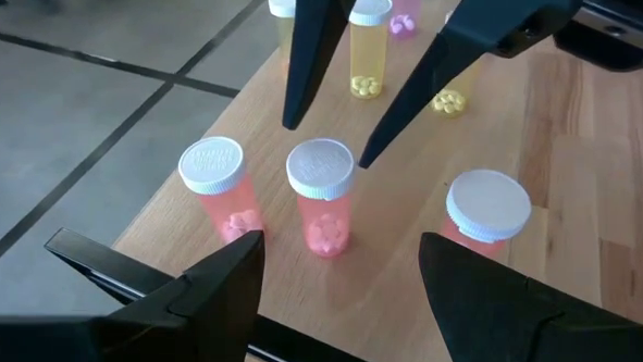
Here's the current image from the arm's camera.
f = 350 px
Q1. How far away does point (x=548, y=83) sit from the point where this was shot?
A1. 0.47 metres, roughly.

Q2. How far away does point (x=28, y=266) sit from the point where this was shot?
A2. 1.30 metres, roughly.

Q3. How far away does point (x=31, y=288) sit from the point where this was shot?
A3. 1.25 metres, roughly.

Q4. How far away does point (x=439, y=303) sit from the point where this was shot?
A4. 0.09 metres, roughly.

